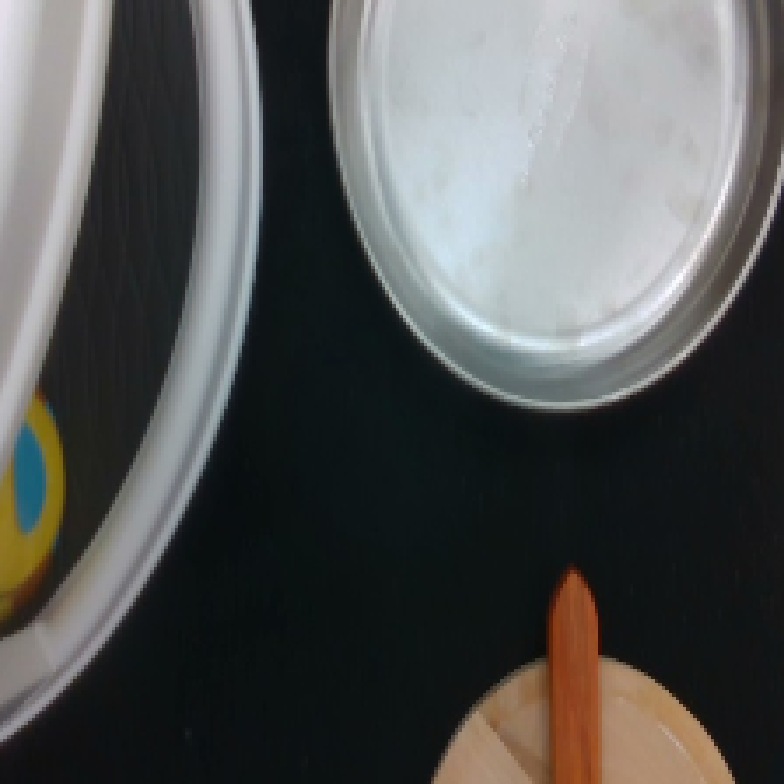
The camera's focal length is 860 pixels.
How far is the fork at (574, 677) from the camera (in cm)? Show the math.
True size ~ 1.6 cm
Edge pixels: (551, 677), (596, 677)
Apparent size = 596 - 551 = 45 px
Depth = focal length * true size / apparent size = 860 * 1.6 / 45 = 30.6 cm
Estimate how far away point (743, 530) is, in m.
0.318
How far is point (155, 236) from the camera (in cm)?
30.7
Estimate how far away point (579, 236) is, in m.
0.319
